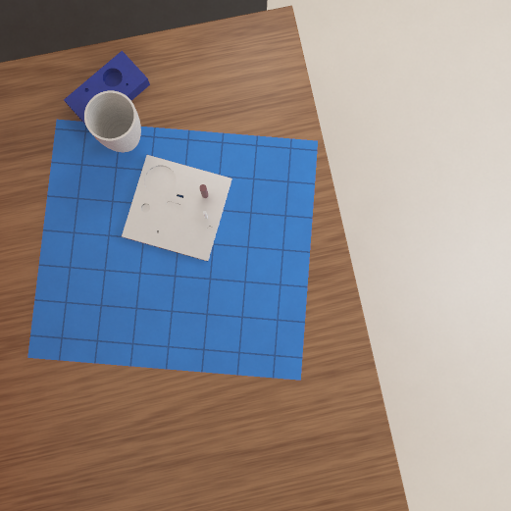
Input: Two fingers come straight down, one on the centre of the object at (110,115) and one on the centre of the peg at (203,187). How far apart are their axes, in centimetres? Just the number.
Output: 17.1
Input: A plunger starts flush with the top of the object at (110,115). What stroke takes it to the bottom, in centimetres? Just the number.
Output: 10.4
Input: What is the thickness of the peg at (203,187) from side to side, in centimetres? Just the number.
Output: 1.1
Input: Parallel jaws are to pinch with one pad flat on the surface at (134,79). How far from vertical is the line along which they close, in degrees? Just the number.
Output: 1
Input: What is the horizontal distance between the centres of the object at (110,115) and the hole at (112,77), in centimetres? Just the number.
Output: 9.7
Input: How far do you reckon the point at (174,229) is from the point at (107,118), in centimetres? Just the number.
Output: 21.2
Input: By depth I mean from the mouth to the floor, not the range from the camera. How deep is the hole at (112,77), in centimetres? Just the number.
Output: 1.6
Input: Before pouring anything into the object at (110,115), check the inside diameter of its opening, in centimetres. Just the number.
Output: 7.2
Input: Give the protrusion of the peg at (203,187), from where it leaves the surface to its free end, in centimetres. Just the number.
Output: 5.1
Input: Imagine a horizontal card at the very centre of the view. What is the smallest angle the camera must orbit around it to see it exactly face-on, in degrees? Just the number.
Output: 7
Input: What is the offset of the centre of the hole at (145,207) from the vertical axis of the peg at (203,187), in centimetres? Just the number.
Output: 10.1
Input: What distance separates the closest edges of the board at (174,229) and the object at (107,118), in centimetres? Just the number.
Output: 2.2
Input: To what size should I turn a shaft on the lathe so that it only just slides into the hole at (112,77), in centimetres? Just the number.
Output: 3.3
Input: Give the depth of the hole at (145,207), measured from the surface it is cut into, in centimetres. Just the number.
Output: 0.6
